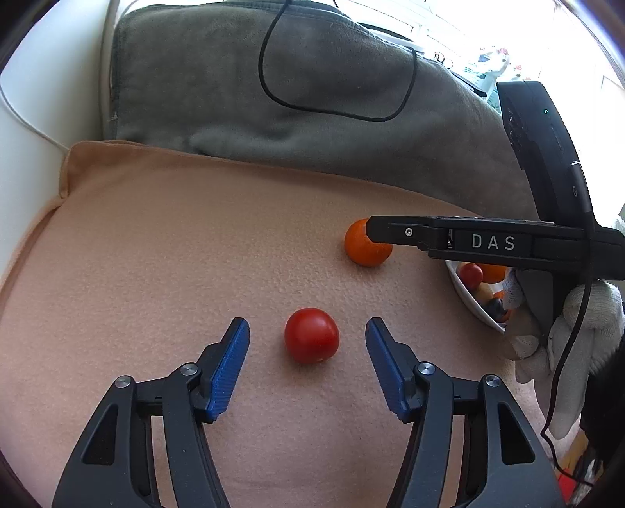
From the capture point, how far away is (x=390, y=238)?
0.472ft

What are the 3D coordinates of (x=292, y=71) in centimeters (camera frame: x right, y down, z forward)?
(-1.5, -17.7, 17.5)

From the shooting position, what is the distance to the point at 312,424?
0.11 metres

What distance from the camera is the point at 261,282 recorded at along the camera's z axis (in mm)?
162

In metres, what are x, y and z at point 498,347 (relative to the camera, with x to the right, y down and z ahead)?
(0.188, 0.087, 0.171)

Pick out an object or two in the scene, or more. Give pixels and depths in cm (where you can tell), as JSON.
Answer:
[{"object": "black cable", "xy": [336, 113]}, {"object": "mandarin", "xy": [365, 245]}, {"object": "red tomato", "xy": [311, 335], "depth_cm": 12.2}, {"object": "grey blanket-covered mound", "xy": [313, 90], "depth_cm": 19.3}, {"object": "peach blanket", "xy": [176, 242], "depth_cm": 16.2}]

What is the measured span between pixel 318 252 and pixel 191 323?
0.370 ft

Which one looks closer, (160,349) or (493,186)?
(160,349)

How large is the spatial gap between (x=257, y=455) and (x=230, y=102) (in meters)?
0.29

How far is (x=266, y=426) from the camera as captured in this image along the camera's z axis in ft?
0.33

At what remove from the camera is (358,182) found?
277 millimetres

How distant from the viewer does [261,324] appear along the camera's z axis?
141 mm

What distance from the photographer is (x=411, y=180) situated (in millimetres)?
282

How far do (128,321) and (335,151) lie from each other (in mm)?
240

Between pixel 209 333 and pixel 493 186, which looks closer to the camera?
pixel 209 333

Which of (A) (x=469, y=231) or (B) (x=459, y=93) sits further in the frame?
(B) (x=459, y=93)

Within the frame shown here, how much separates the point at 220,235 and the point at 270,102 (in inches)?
5.59

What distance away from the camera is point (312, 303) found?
0.16 meters
